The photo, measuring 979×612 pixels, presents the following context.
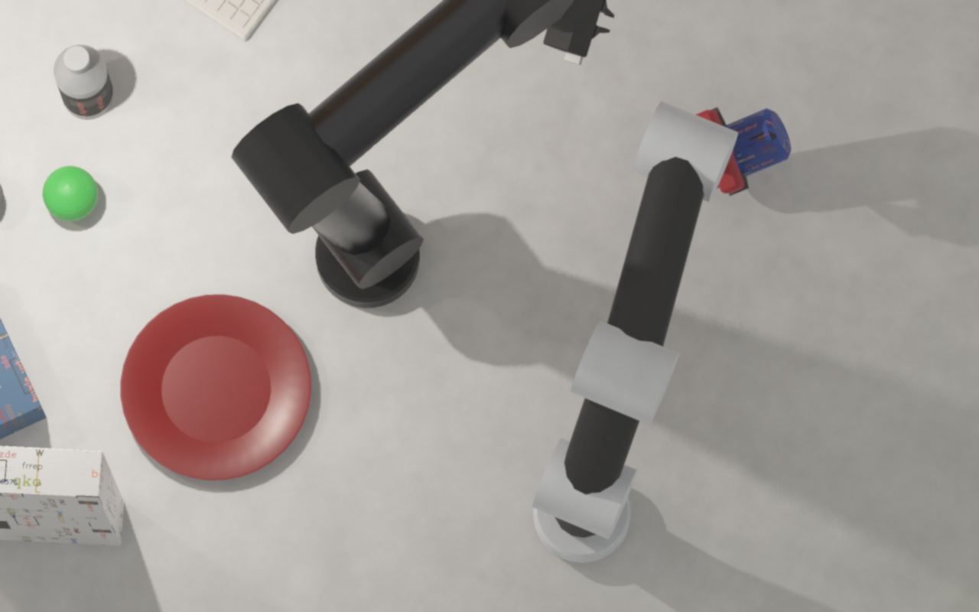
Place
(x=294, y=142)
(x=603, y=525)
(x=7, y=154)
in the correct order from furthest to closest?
1. (x=7, y=154)
2. (x=603, y=525)
3. (x=294, y=142)

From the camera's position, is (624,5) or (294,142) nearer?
(294,142)

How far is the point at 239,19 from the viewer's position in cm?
494.5

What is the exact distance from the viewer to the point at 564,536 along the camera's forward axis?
15.647 ft

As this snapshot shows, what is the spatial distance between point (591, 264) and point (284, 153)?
687 mm

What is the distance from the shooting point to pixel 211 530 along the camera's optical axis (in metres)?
4.806

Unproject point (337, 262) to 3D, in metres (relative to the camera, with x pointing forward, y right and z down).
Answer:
(4.851, -0.181, -0.052)

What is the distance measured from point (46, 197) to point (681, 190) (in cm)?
79.4

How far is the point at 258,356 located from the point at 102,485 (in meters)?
0.359

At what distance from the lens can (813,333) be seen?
4866 millimetres

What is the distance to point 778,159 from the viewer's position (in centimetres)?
479.8

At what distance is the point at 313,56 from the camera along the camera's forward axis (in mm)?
4951

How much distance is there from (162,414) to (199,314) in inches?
5.03

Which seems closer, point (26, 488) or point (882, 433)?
point (26, 488)

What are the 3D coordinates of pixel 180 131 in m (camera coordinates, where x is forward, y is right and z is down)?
(4.927, -0.375, -0.212)

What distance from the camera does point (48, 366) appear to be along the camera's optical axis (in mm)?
4855

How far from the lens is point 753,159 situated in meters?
4.794
